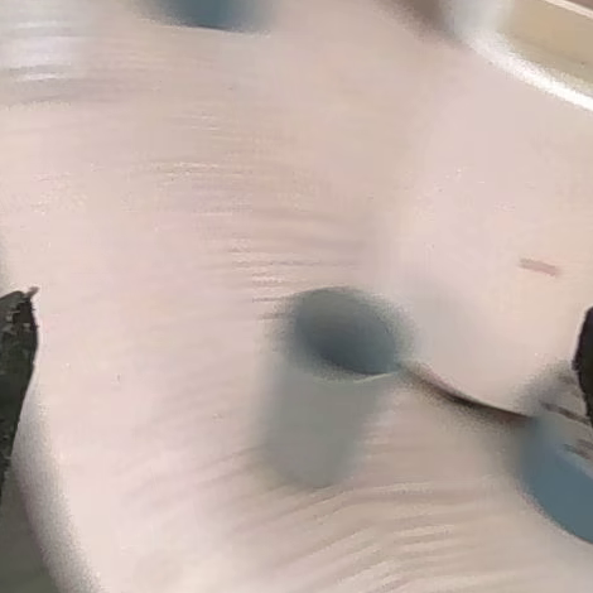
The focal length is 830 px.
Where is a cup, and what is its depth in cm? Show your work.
Pixel: (341, 345)
Opposite edges: (272, 378), (384, 396)
Size in the image = √((384 - 272)² + (396 - 378)²) = 113 px
Real size ≈ 6.3 cm
Distance from the camera = focal length × real size / size in the image = 830 × 6.3 / 113 = 46.3 cm
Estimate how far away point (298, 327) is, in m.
0.474
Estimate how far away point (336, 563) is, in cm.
49.6
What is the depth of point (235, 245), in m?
0.720
